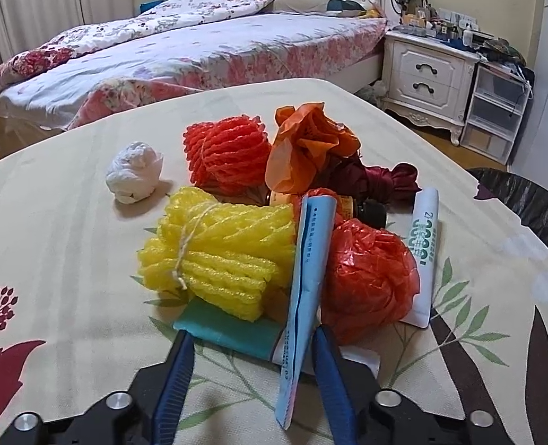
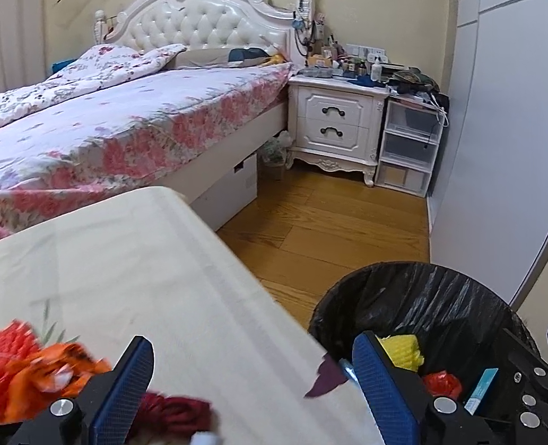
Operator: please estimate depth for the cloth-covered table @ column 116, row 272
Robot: It's roughly 25.2 cm from the lens.
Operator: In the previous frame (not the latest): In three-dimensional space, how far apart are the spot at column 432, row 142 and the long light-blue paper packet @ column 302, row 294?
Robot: Best guess: 186.3 cm.
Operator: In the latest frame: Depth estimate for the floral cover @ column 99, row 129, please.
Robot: The depth is 70.2 cm.
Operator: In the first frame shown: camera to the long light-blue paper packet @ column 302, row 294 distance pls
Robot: The depth is 11.6 cm.
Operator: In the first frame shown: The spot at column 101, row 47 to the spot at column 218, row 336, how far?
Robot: roughly 141.2 cm
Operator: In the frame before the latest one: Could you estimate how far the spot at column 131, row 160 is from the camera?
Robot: 21.1 cm or so.
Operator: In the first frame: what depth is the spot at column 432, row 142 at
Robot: 167.2 cm from the camera.
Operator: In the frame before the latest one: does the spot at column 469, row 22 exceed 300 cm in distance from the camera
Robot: no
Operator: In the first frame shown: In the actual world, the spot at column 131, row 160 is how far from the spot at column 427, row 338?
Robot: Approximately 21.4 cm.
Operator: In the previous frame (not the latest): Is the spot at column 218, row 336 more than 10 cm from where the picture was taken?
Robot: yes
